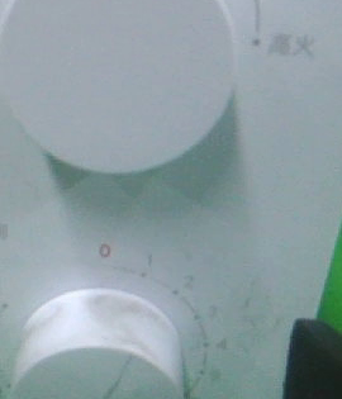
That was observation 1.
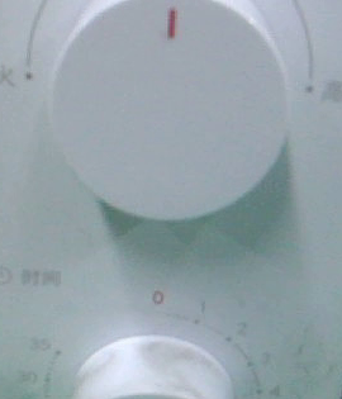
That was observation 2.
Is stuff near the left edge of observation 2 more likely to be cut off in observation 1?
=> yes
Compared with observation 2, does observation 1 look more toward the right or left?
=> right
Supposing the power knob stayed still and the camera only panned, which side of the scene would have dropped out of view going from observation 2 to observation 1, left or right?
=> left
